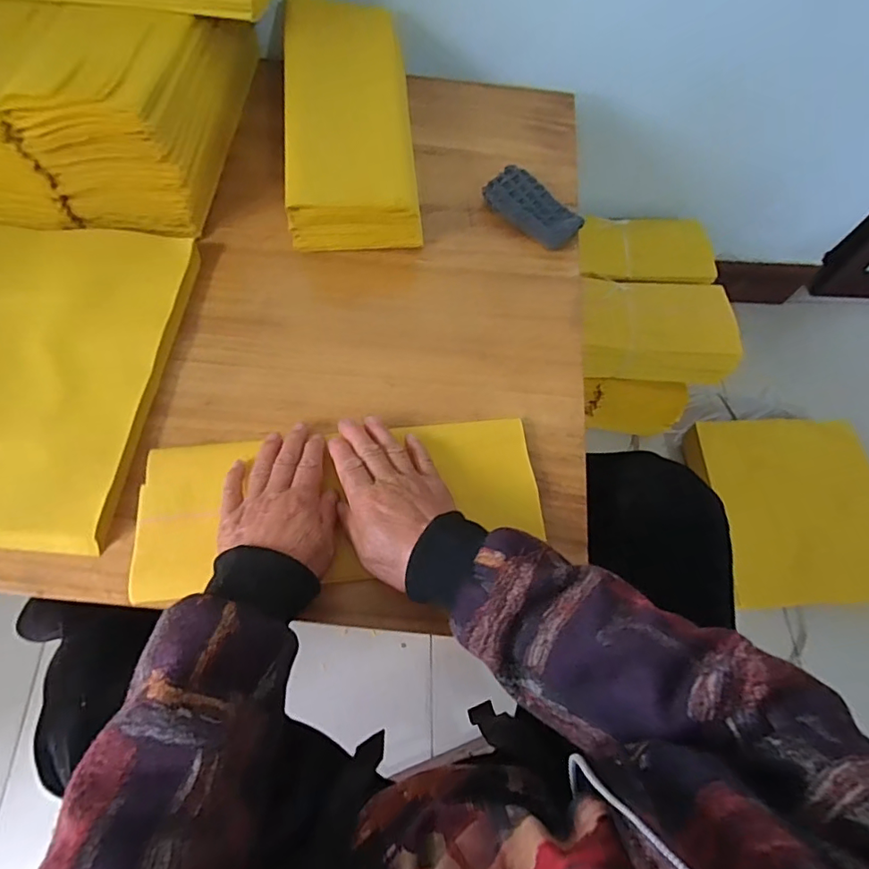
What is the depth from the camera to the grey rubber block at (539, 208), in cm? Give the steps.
Edge pixels: (493, 178), (570, 243)
Physical size parallel to the image plane ≈ 10.9 cm
Apparent size = √((570 − 493)² + (243 − 178)²) = 101 px
Focal length ≈ 520 px
Distance = focal length × physical size ÷ apparent size = 520 × 10.9 ÷ 101 = 56.1 cm
